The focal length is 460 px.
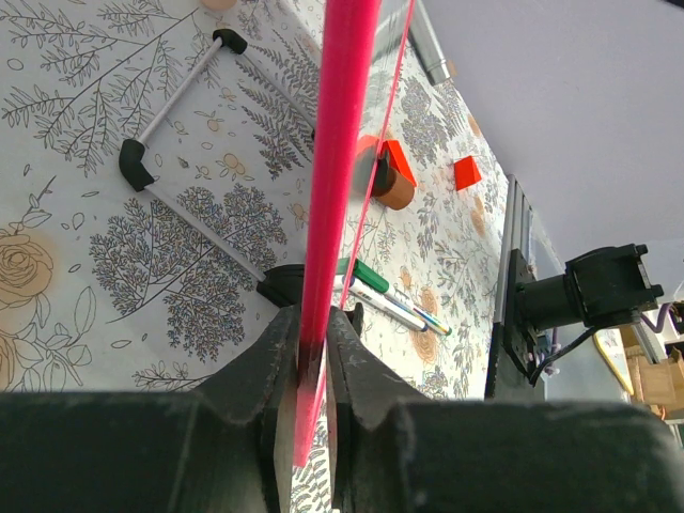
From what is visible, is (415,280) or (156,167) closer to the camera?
(156,167)

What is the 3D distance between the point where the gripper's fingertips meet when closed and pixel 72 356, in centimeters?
10.1

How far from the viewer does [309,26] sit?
417 millimetres

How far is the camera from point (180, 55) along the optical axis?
27.4cm

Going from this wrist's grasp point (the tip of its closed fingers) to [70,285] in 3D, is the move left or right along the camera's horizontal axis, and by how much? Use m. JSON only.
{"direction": "left", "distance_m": 0.101}

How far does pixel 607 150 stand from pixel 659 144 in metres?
0.070

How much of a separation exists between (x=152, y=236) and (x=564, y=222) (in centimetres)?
82.2

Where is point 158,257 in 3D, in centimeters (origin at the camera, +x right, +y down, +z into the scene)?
(-8.9, 0.0, 21.8)

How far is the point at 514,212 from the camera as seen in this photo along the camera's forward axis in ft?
2.506

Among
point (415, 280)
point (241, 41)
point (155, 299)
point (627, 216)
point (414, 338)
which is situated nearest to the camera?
point (155, 299)

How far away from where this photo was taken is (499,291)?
58.4cm

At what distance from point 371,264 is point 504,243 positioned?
36.6cm

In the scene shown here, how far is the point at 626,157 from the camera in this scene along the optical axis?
0.767 meters

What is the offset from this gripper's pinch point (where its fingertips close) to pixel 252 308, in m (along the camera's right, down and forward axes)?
(-0.040, 0.009, 0.108)

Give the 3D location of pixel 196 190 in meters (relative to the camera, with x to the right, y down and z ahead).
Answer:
(-0.081, -0.036, 0.250)

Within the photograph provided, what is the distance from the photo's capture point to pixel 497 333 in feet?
1.733

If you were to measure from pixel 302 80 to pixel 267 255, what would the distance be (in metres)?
0.175

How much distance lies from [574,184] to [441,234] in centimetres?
44.4

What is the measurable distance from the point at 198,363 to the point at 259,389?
5.85 inches

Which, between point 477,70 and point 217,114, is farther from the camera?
point 477,70

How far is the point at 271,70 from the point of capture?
1.138 feet

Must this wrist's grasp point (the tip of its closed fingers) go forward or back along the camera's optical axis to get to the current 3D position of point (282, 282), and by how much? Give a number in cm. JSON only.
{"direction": "forward", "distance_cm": 12.0}

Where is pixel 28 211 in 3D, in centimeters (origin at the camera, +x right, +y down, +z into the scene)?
(-12.6, -1.8, 17.7)

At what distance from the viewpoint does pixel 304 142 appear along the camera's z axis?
0.350 m

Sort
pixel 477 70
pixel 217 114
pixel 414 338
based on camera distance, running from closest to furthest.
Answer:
pixel 217 114 → pixel 414 338 → pixel 477 70

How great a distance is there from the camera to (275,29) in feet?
1.211
